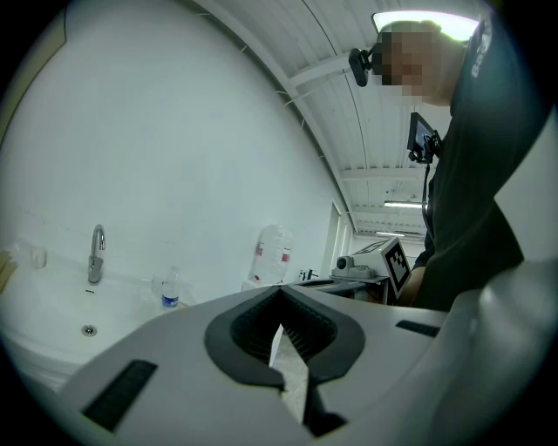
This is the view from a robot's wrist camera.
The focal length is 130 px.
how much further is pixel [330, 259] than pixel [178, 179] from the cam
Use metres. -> It's 2.59m farther away.
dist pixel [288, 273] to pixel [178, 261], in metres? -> 1.14m or so.
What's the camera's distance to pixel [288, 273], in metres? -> Close to 1.46m.
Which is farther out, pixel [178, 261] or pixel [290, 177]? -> Pixel [290, 177] is deeper.
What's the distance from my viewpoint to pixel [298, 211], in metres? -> Maybe 1.55m.
